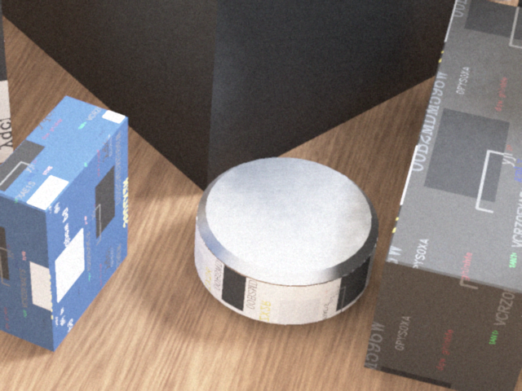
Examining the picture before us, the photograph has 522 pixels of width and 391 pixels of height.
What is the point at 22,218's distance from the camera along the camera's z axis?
0.51 m

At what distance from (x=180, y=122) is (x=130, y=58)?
0.04 metres

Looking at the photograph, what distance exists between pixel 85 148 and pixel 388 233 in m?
0.17

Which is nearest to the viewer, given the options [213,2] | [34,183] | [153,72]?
[34,183]

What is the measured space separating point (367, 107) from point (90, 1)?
0.533 feet

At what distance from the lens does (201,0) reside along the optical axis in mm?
574

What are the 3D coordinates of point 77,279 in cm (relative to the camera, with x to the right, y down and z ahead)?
(-8.1, 3.7, 55.8)

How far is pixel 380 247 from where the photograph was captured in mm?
626

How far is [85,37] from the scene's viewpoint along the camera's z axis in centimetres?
67.6

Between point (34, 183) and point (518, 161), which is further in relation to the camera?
point (518, 161)

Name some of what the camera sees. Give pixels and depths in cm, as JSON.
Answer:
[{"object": "can", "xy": [285, 241], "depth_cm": 57.4}]

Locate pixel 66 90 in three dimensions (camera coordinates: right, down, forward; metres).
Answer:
(-0.107, -0.058, 0.697)

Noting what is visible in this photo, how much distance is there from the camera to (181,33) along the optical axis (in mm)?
600

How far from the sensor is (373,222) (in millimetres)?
589

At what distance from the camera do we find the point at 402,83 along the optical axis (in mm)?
712

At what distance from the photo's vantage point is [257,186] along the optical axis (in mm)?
600

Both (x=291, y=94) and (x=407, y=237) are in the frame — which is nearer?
(x=407, y=237)

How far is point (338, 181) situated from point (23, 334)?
16.4 centimetres
